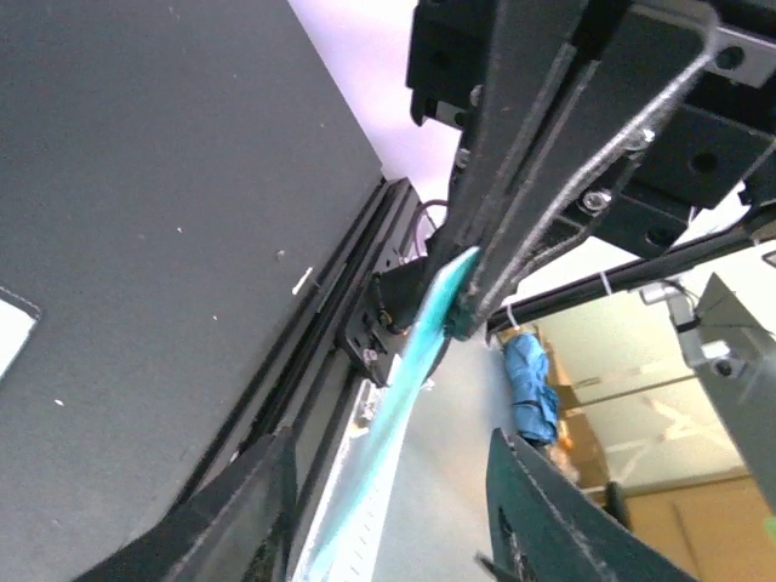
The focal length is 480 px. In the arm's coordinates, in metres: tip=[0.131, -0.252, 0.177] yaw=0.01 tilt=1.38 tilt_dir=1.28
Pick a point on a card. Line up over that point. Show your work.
Card: pixel (418, 352)
Going straight down, the gripper lands: left of the image
Gap right in the image ~ -0.010 m (as if seen from straight overhead; perspective puts the point's pixel right of the landing spot)
Gap up in the image ~ 0.015 m
Image right, in the arm's axes = (cos(yaw), sin(yaw)) = (cos(0.01), sin(0.01)) = (1.000, 0.010)
Image up, in the arm's axes = (-sin(yaw), cos(yaw)) = (-0.010, 1.000)
Move = gap right * image right + gap up * image up = -0.010 * (1.000, 0.010) + 0.015 * (-0.010, 1.000) = (-0.010, 0.015) m
Target = tip + move = (0.131, -0.252) + (-0.010, 0.015) = (0.121, -0.237) m
Distance to move = sqrt((-0.010)**2 + 0.015**2) = 0.018 m
Lined up already (within 0.02 m)? 0.018 < 0.02, so yes
